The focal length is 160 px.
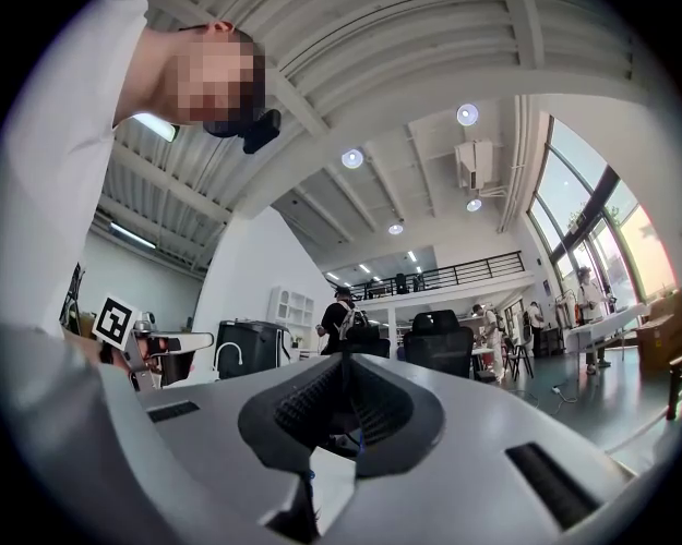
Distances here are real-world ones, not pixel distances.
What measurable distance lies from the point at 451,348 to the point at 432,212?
22.041 feet

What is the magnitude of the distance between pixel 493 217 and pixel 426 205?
2777mm

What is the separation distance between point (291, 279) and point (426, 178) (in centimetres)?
528.3

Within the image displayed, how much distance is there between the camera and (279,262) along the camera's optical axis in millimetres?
3370

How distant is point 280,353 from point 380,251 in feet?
20.919

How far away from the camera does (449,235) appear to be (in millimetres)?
5708

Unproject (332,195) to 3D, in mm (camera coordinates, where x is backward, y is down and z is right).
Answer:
(-5952, -2942, -344)

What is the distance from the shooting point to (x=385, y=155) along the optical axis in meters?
4.390

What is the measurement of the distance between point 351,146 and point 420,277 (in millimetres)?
5951

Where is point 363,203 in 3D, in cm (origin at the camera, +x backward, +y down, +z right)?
(-634.3, -281.6, 92.0)

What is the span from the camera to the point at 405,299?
588.1cm

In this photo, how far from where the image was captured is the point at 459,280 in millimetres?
5055

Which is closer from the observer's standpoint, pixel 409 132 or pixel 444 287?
pixel 409 132

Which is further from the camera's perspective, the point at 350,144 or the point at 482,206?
the point at 482,206

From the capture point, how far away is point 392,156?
4392mm

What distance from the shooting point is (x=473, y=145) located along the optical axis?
2839 mm

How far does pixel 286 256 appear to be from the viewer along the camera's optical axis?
3.572 m

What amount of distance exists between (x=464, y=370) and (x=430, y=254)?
6.697 m

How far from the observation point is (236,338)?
4.647ft

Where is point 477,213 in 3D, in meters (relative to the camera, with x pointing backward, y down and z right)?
(-5.170, -2.372, 5.391)

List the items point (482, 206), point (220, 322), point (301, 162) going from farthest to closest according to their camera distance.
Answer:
1. point (482, 206)
2. point (220, 322)
3. point (301, 162)

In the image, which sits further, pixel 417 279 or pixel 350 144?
pixel 417 279

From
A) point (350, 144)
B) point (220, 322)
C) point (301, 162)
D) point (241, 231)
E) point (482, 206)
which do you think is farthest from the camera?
point (482, 206)
